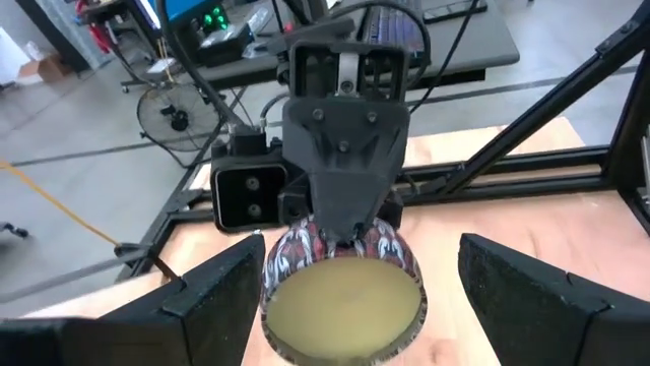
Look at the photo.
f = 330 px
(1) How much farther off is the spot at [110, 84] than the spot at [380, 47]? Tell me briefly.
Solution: About 4.4 m.
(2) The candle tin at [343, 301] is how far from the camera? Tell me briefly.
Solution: 0.1 m from the camera.
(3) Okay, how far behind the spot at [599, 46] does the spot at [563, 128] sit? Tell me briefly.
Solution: 0.2 m.
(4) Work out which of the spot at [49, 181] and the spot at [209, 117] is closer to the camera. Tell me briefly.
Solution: The spot at [209, 117], I think.
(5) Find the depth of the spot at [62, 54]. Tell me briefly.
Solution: Roughly 5.2 m.
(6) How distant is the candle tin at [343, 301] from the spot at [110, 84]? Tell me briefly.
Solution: Roughly 5.5 m.
